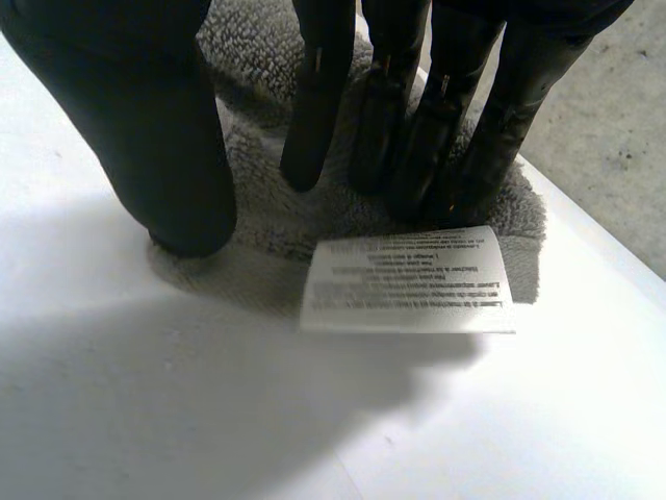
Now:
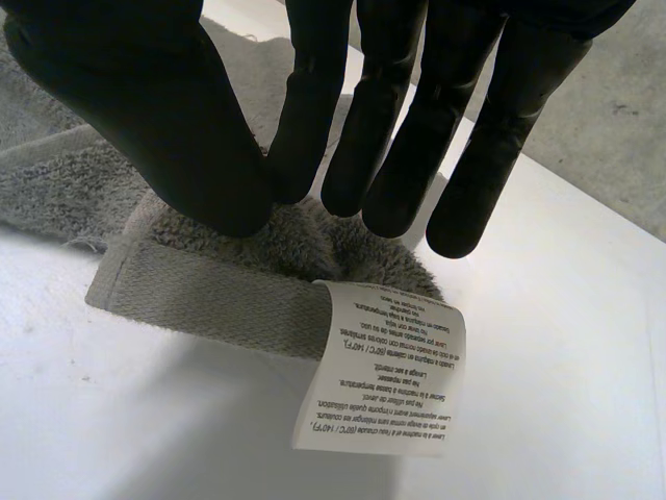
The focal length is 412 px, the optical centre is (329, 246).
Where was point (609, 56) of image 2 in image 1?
out of view
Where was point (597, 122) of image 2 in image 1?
out of view
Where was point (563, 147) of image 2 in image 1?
out of view
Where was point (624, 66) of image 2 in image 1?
out of view
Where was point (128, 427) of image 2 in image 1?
out of view
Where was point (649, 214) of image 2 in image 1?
out of view
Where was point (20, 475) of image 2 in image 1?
out of view
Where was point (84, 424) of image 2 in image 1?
out of view
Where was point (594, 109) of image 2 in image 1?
out of view
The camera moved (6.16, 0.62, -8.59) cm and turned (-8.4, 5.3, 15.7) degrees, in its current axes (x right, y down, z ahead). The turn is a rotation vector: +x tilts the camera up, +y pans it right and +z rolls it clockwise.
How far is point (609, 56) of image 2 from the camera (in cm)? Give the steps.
Match in image 1: out of view, so can't triangulate
Depth ≈ 49.6 cm
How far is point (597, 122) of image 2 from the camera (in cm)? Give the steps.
Match in image 1: out of view, so can't triangulate
Depth ≈ 52.7 cm
